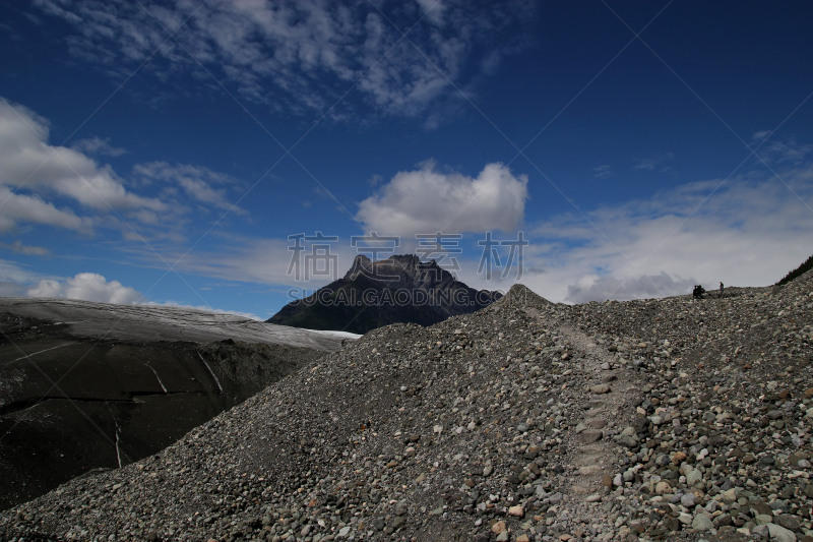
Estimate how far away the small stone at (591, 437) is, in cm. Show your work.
Endpoints: (579, 437), (602, 435)
Real span ≈ 35.5 cm
Apparent span = √((602 − 579)² + (437 − 435)²) = 23 px
Focal length ≈ 430 px
Depth = focal length × real span ÷ apparent span = 430 × 35.5 ÷ 23 = 663.7 cm
